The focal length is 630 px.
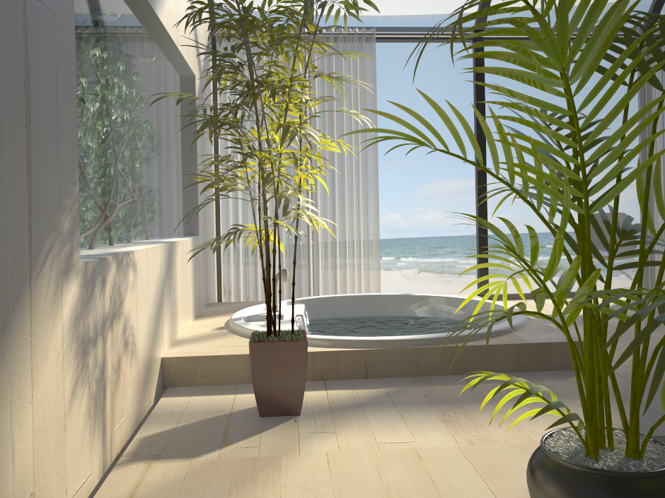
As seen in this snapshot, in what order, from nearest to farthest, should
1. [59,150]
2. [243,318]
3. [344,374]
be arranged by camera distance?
[59,150] → [344,374] → [243,318]

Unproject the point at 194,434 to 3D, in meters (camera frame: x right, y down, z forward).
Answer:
(-0.44, 0.60, 2.04)

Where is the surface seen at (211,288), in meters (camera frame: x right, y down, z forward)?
(-0.84, 0.27, 4.36)

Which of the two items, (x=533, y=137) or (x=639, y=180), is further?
(x=533, y=137)

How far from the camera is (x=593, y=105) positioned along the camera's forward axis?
47.6ft

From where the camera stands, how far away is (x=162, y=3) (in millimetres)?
2722

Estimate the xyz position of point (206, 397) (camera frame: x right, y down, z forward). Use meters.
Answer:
(-0.49, 0.57, 2.46)

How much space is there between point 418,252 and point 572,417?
14.2 meters

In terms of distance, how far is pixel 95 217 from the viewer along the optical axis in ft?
6.15

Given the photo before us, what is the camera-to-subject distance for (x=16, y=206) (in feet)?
3.98

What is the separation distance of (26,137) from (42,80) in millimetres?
161

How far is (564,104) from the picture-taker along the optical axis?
14668mm

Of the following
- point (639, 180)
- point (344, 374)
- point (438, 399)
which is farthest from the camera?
point (344, 374)

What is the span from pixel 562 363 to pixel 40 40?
2.35m

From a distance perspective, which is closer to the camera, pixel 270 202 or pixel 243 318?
pixel 243 318

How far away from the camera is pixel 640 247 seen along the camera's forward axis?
1.16 m

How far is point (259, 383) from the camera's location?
2.17 m

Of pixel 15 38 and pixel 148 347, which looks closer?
pixel 15 38

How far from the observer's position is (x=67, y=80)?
59.2 inches

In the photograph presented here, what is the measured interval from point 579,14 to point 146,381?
6.29 ft

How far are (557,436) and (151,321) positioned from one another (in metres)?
1.61

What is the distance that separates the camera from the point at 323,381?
266 centimetres

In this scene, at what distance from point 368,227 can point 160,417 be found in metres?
2.74
